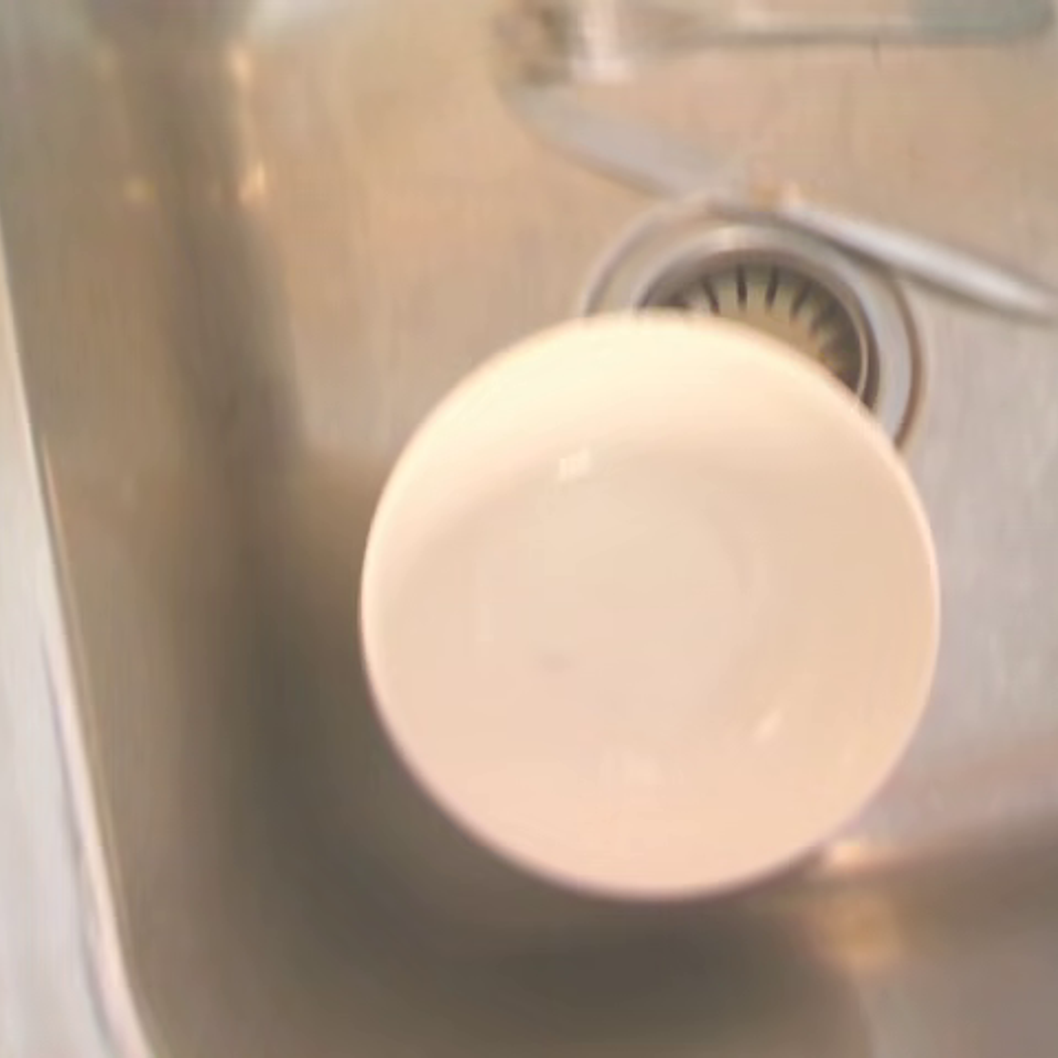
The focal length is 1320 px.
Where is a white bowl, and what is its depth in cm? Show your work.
Pixel: (653, 589)
Edge pixels: (650, 316), (650, 898)
Size in the image = 898 - 316 = 582 px
Physical size ≈ 15.4 cm
Depth = focal length * physical size / size in the image = 1320 * 15.4 / 582 = 34.9 cm
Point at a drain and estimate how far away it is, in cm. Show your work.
Pixel: (750, 270)
Edge pixels: (622, 240), (919, 364)
Size in the image = sqrt((919 - 622)^2 + (364 - 240)^2) = 322 px
Physical size ≈ 10.9 cm
Depth = focal length * physical size / size in the image = 1320 * 10.9 / 322 = 44.7 cm
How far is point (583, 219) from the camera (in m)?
0.433
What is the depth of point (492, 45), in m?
0.428
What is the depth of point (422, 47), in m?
0.426
